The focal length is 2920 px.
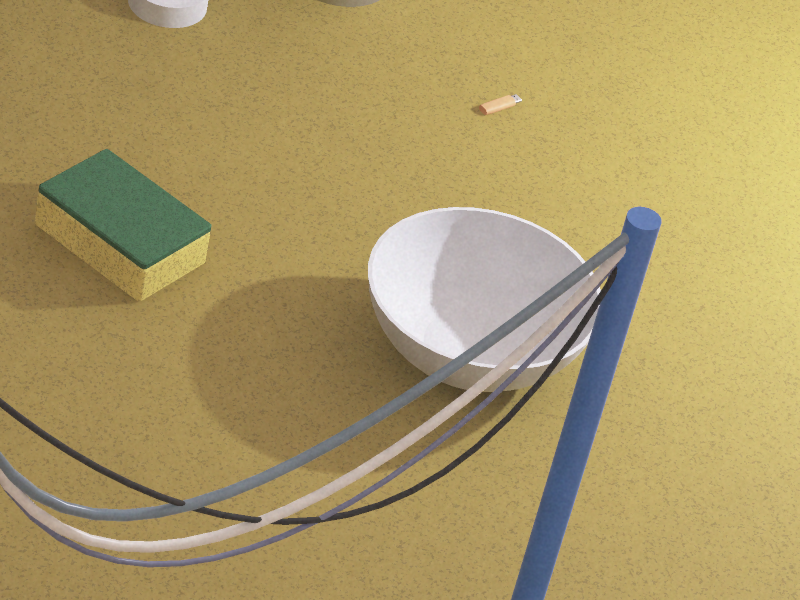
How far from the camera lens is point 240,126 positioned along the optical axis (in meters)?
2.140

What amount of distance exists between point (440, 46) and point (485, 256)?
10.95 inches

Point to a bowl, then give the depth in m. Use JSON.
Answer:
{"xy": [472, 291], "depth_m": 2.033}

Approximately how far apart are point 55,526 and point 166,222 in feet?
2.032

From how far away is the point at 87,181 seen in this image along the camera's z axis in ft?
6.585

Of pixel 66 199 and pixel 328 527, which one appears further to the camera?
pixel 66 199

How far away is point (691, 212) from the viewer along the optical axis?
2.159 metres

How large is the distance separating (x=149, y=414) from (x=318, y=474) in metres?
0.118

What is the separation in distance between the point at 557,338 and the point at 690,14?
451mm

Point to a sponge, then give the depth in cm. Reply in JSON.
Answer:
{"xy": [122, 224], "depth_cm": 198.0}

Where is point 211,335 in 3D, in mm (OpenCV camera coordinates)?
(-127, 24, 1968)

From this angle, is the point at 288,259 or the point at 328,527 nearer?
the point at 328,527

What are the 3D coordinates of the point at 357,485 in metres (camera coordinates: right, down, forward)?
(-0.027, 0.120, 1.887)

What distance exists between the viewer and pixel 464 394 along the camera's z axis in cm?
150.7

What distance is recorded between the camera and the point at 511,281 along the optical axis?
2033 mm

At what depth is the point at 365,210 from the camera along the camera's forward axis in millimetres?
2094

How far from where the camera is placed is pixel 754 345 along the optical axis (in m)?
2.060

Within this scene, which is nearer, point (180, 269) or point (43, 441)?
point (43, 441)

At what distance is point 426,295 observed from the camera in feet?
6.631
